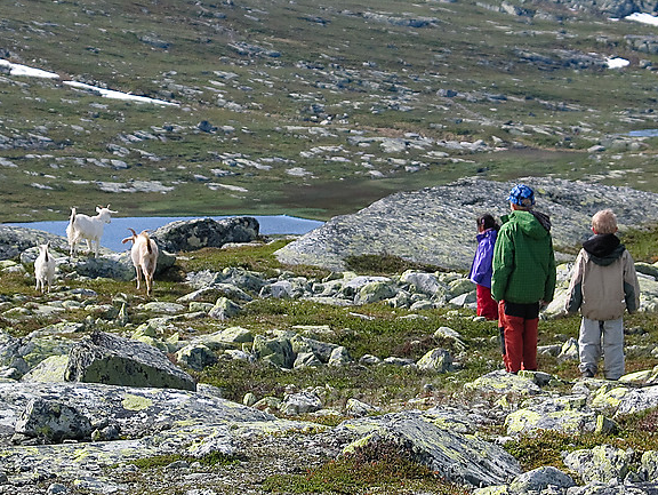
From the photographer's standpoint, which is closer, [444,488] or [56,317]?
[444,488]

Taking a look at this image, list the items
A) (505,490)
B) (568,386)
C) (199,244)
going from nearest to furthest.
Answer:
(505,490) → (568,386) → (199,244)

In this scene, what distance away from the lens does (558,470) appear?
402 inches

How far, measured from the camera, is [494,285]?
690 inches

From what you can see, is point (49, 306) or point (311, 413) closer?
point (311, 413)

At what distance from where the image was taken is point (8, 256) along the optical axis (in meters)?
47.9

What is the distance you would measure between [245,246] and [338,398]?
122ft

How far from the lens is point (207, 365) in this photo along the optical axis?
1936 cm

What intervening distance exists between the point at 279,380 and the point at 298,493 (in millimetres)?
8745

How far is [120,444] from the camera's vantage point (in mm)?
11492

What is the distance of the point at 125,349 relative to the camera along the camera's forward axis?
601 inches

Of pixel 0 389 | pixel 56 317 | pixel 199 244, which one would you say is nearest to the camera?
pixel 0 389

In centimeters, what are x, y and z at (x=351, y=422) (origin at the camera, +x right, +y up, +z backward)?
(32, -253, -1216)

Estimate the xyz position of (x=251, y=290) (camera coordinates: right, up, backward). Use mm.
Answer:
(-3216, -1810, -34820)

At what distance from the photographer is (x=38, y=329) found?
24647mm

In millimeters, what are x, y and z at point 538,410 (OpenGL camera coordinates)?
(3450, -2693, -13962)

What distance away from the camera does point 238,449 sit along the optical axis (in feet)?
36.4

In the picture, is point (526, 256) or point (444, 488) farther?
point (526, 256)

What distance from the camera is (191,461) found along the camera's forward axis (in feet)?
35.3

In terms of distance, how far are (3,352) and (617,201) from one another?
165 feet

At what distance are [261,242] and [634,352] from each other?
38.1 meters

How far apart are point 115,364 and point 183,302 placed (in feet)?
51.9

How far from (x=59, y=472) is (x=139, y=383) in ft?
15.4
